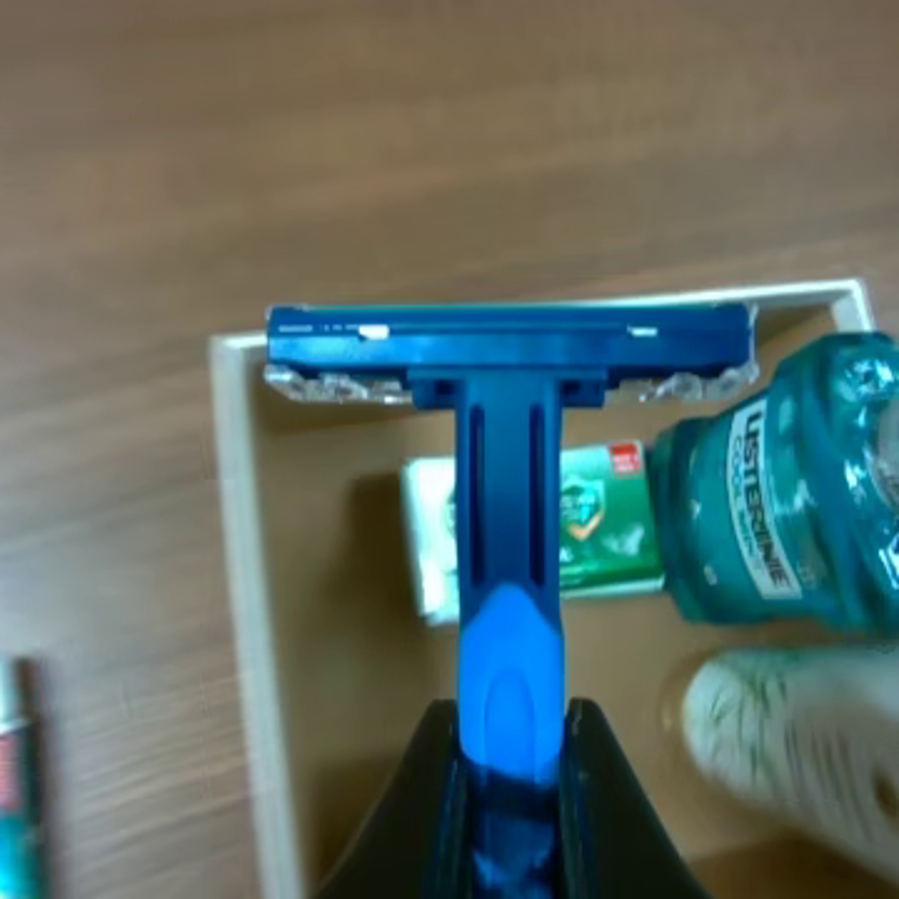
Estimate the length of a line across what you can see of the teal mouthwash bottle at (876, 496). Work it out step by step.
True size ≈ 7.5 cm
Endpoints: (866, 632), (889, 338)
Size in pixels = √((889 - 866)² + (632 - 338)²) = 295 px
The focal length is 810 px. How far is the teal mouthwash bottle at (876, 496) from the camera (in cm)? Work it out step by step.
Distance from the camera = focal length · true size / size in pixels = 810 · 7.5 / 295 = 20.6 cm
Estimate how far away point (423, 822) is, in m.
0.065
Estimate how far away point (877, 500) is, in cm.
19.2
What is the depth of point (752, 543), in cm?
23.9
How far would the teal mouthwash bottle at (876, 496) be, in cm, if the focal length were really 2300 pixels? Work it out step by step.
Distance from the camera = focal length · true size / size in pixels = 2300 · 7.5 / 295 = 58.5 cm
